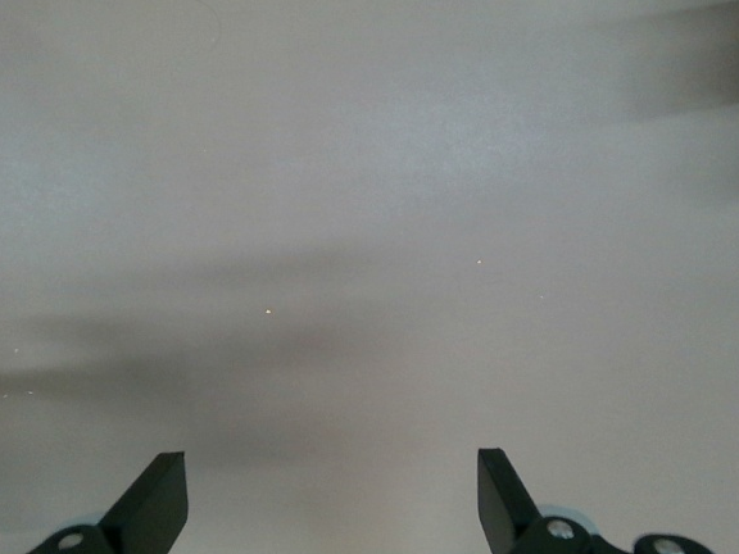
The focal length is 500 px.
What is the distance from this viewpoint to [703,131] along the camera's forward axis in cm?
52.6

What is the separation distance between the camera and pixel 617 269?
1.822 feet

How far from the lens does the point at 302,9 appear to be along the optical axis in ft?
1.698

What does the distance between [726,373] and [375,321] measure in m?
0.412

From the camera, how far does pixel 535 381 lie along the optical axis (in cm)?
58.1

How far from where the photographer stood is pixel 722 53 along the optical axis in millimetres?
512

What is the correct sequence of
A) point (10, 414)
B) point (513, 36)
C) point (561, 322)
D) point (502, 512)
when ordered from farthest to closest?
point (10, 414)
point (561, 322)
point (513, 36)
point (502, 512)

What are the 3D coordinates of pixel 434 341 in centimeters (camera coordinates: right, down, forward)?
(7.5, 7.5, 57.6)

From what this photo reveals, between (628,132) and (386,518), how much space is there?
0.532m

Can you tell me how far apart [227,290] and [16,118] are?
301 millimetres

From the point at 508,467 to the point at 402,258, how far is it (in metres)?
0.430

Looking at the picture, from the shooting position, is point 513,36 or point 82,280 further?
point 82,280

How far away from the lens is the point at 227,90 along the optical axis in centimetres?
53.4

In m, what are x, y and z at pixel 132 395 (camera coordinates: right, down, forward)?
(-0.289, 0.145, 0.599)

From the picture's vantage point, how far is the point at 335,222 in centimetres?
55.6

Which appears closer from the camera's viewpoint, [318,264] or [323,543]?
[318,264]

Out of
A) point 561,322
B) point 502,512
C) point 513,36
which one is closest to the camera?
point 502,512

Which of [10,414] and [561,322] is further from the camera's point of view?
[10,414]

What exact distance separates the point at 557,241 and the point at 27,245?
60.7 cm

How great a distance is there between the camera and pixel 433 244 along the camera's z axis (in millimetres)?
557

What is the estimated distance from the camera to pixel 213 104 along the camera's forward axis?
0.537 m

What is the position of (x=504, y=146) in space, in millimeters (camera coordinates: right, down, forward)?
(146, -140, 536)

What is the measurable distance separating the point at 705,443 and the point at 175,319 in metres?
0.646
